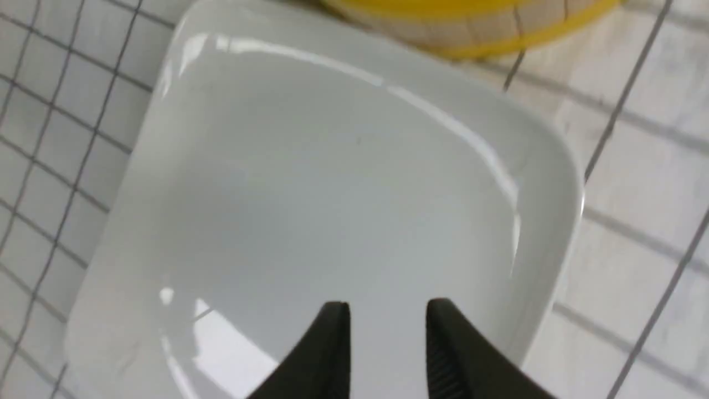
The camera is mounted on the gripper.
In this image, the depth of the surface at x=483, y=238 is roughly 24.2 cm.
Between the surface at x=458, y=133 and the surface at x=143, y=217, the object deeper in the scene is the surface at x=143, y=217.
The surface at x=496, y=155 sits 23.8 cm from the camera.
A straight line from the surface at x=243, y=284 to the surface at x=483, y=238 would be 14.3 cm long.
